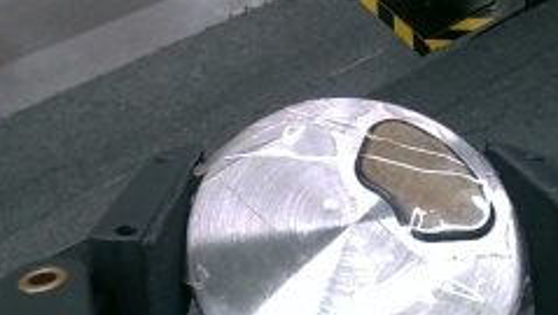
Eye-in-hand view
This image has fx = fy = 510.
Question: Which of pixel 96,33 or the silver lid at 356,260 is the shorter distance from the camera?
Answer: The silver lid at 356,260.

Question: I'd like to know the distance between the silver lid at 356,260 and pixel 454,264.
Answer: Roughly 1.5 centimetres.

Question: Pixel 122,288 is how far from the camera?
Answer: Roughly 7.4 centimetres.

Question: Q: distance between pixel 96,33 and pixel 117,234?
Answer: Roughly 184.6 centimetres.

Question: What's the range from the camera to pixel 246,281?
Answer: Roughly 8.1 centimetres.

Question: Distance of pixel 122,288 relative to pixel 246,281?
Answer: Roughly 1.9 centimetres.

